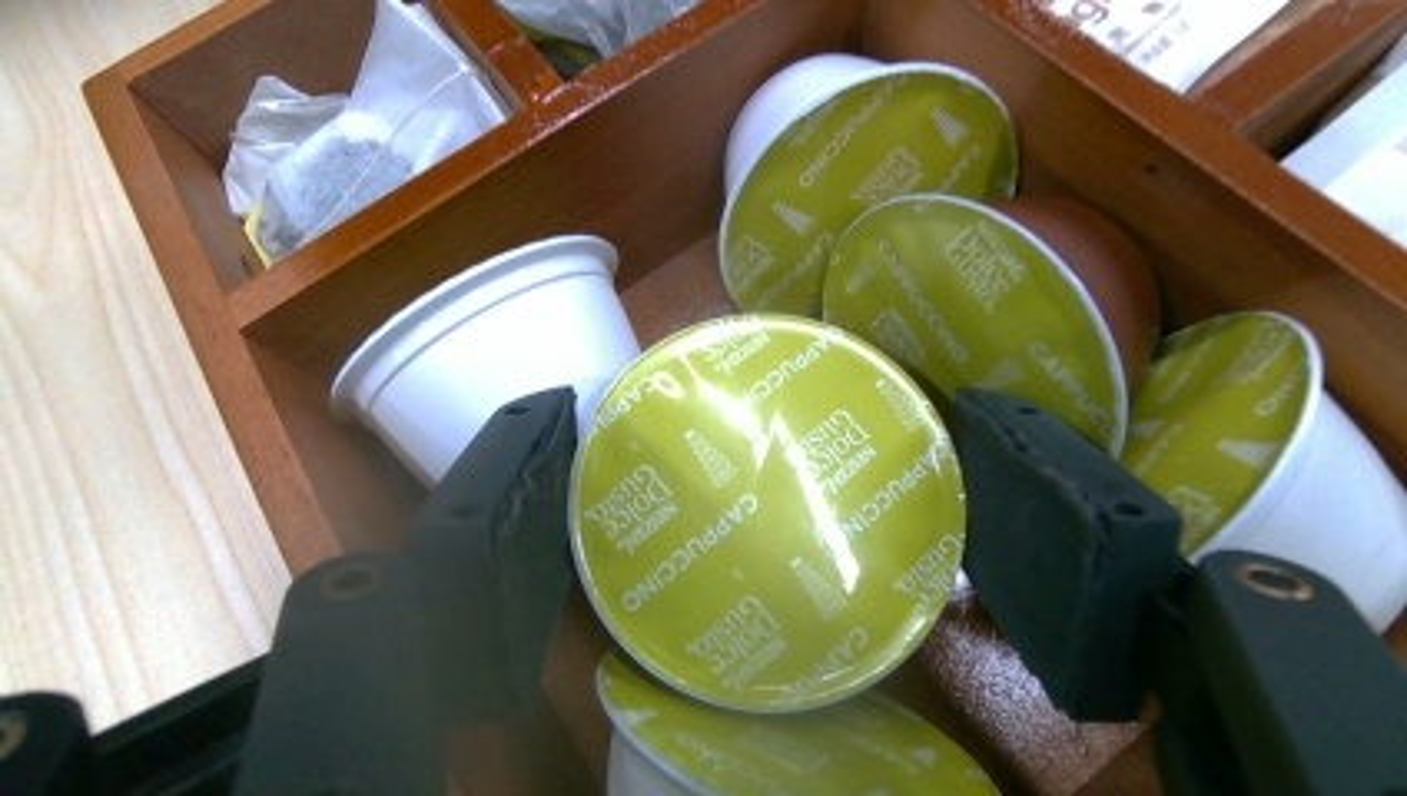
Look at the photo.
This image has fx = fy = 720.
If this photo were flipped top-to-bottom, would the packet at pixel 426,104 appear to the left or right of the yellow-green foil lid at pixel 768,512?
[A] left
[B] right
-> A
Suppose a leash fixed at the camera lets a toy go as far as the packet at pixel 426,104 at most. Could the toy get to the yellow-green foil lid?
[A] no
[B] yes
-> B
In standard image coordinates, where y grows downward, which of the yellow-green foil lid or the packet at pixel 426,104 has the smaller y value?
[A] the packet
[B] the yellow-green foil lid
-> A
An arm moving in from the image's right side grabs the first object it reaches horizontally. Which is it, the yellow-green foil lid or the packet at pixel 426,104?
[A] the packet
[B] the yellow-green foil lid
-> B
